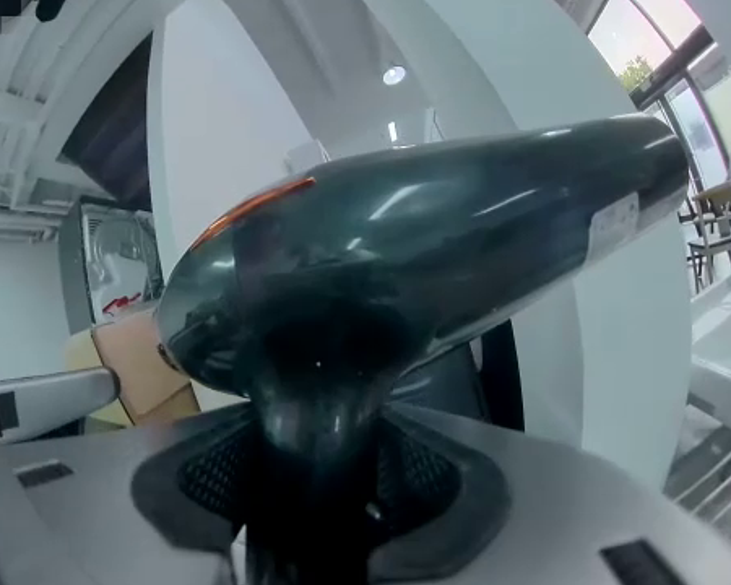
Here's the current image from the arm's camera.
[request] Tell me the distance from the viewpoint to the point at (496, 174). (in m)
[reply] ~0.069 m
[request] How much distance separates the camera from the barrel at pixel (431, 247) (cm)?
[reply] ~6.8 cm
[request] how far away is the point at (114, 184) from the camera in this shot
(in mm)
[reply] ~1373 mm
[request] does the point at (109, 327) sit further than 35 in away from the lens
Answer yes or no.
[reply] no
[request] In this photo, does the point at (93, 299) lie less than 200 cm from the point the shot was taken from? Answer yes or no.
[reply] yes
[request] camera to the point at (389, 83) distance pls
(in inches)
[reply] ~136.4 in
